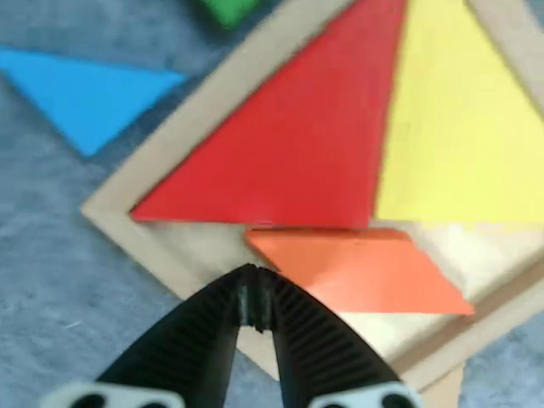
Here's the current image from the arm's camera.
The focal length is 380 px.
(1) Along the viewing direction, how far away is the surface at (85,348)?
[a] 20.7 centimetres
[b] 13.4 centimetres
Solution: [b]
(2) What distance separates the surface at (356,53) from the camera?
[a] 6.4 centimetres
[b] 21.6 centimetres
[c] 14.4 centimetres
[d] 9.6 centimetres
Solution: [d]
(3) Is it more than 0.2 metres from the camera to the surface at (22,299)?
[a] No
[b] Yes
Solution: [a]
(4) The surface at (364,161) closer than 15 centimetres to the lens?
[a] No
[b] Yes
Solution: [b]
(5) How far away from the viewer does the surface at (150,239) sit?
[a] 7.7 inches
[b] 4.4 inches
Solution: [b]
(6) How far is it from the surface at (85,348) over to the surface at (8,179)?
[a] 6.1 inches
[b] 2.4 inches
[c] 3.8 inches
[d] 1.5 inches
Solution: [b]
